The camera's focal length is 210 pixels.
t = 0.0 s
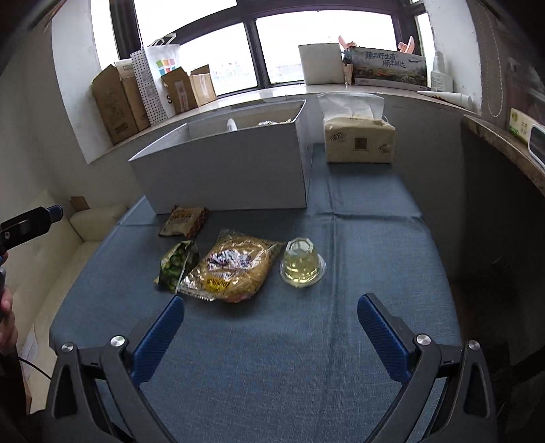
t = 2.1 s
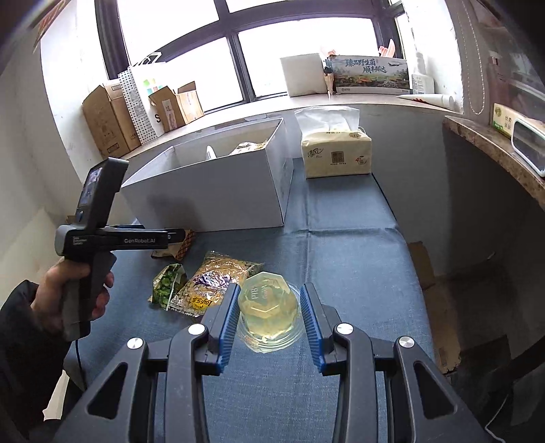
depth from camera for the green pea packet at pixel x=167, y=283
23.5 cm

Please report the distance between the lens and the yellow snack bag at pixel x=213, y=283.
23.1 cm

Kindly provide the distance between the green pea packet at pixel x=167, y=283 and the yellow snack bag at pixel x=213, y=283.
6.3 cm

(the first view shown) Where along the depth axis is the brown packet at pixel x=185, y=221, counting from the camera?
28.7 cm

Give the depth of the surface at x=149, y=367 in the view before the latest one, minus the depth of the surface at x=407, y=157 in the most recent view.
-37.2 cm

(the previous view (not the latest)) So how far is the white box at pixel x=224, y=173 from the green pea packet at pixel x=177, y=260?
13.1 cm

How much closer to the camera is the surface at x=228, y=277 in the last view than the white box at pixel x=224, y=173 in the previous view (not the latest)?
3.8 cm

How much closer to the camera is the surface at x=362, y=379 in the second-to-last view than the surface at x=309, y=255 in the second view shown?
13.4 cm

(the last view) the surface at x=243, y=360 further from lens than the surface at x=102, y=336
no

